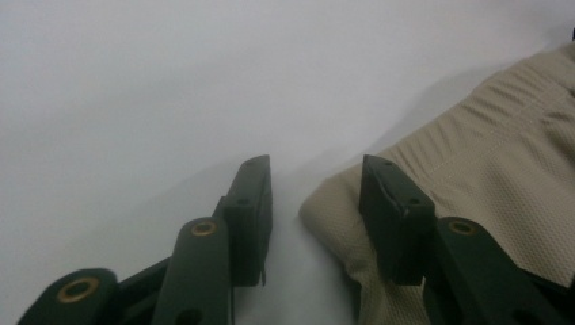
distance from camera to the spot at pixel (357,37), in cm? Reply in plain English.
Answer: The camera sees the spot at pixel (357,37) at a depth of 17.3 cm.
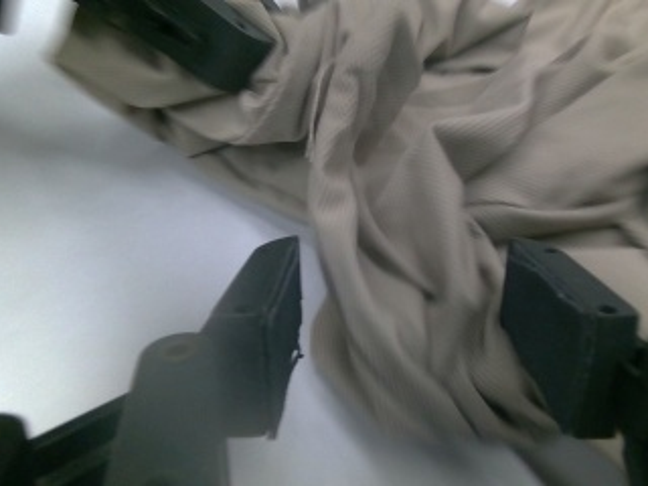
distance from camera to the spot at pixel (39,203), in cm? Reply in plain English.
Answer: The camera sees the spot at pixel (39,203) at a depth of 17.2 cm.
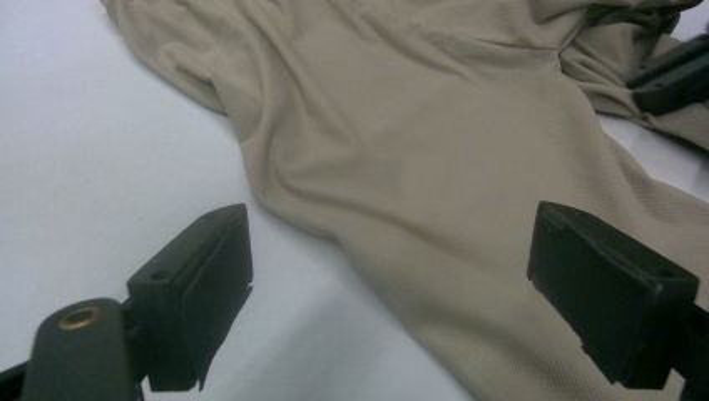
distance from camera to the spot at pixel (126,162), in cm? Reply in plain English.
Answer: The camera sees the spot at pixel (126,162) at a depth of 18.0 cm.
